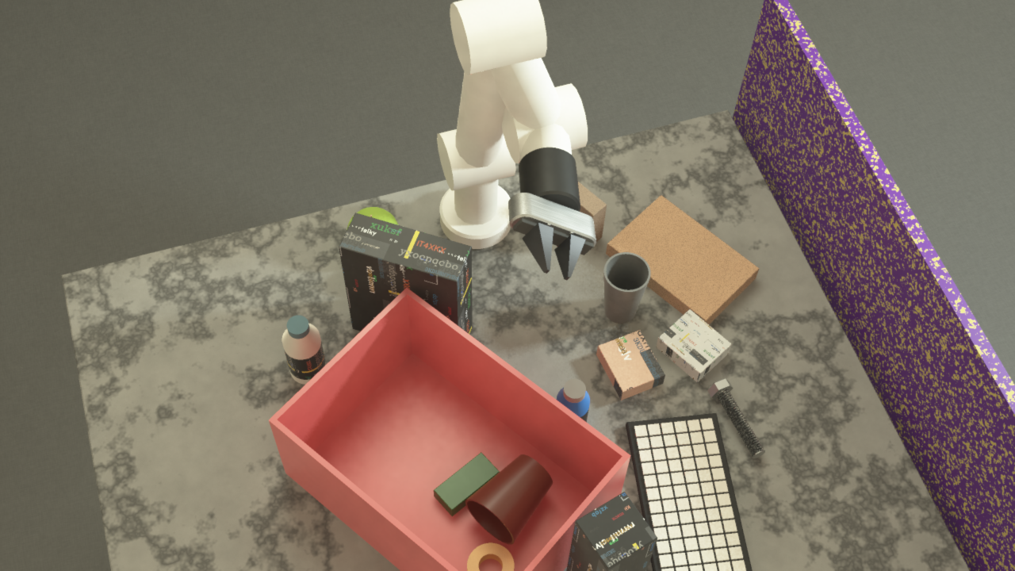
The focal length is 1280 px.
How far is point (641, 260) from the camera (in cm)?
183.2
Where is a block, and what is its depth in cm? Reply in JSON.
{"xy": [465, 484], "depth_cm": 173.2}
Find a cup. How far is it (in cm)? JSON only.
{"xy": [510, 498], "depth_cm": 166.5}
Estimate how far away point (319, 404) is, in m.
1.70
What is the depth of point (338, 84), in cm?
306.6
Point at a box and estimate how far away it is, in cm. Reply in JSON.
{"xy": [693, 345], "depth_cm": 184.9}
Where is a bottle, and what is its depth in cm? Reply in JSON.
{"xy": [303, 349], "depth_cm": 175.7}
